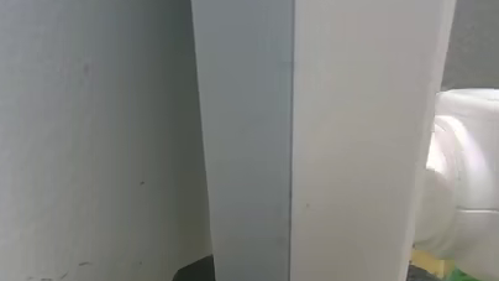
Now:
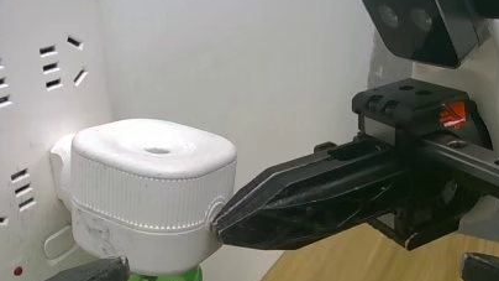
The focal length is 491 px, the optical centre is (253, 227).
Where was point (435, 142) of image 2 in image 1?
out of view
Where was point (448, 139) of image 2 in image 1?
out of view
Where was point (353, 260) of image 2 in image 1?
out of view
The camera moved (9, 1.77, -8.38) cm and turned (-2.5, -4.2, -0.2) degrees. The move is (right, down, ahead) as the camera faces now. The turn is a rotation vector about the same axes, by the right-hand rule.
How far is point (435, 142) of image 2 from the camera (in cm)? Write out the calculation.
Same point in image 1: out of view, so can't triangulate
Estimated depth ≈ 17.2 cm
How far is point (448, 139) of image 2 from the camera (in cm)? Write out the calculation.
Same point in image 1: out of view, so can't triangulate
Estimated depth ≈ 17.5 cm
